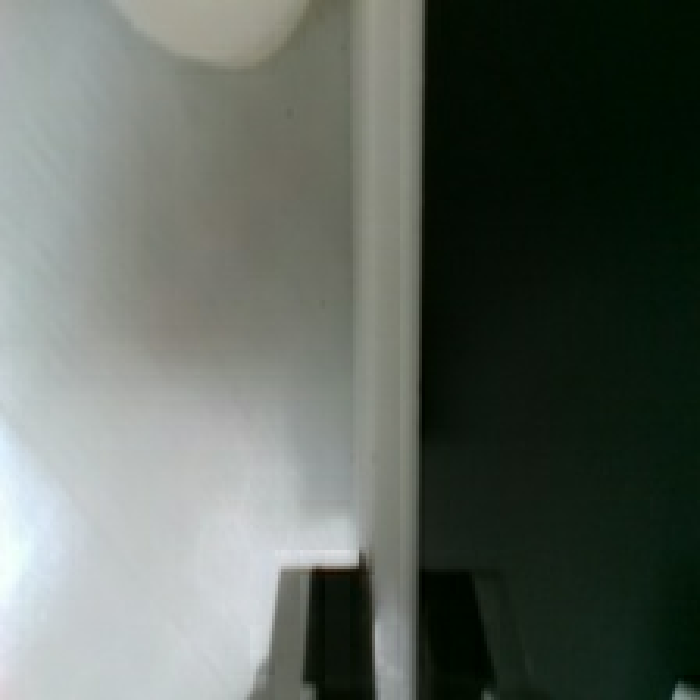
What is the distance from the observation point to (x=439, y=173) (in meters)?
0.104

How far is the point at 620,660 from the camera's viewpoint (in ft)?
0.418
